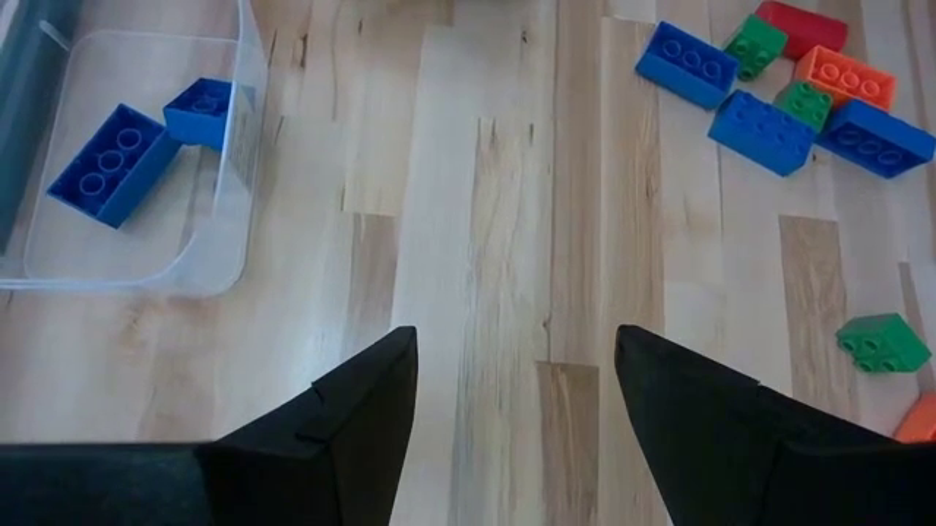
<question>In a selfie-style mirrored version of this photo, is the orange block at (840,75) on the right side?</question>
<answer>no</answer>
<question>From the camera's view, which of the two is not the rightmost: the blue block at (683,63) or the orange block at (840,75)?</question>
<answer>the blue block</answer>
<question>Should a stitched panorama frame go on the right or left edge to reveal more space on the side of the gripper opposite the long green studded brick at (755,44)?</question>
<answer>left</answer>
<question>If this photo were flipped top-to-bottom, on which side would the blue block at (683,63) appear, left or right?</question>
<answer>right</answer>
